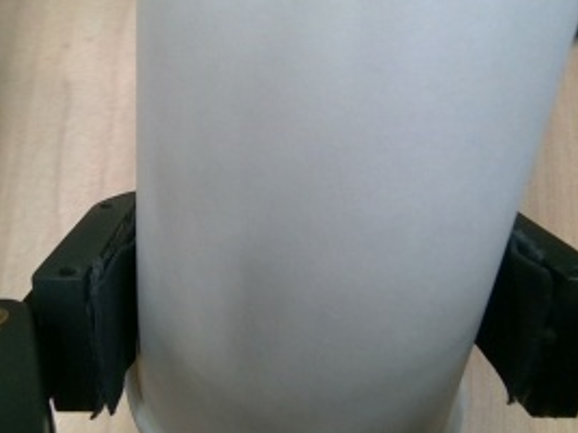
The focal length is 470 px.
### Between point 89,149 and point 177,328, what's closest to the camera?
point 177,328

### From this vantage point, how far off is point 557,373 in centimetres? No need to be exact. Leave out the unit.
7

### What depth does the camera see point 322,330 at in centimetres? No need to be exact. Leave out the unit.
5

